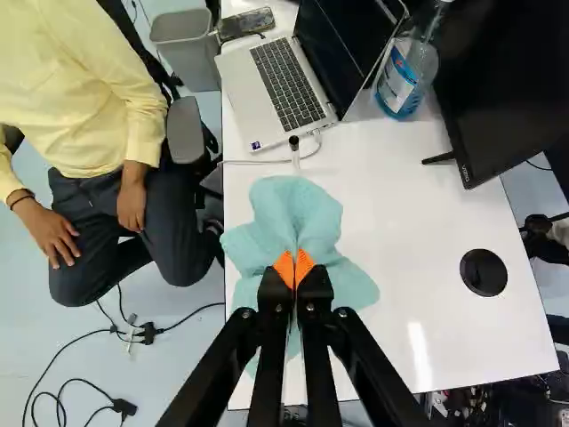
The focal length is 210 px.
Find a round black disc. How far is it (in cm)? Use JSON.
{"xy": [484, 271], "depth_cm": 40.3}
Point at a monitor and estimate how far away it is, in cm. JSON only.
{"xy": [508, 79], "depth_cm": 29.7}
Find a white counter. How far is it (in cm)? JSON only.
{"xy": [408, 328], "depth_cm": 39.0}
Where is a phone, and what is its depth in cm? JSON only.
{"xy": [247, 22], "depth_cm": 58.3}
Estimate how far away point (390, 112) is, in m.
0.489
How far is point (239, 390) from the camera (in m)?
0.379
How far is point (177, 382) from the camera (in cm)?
108.8
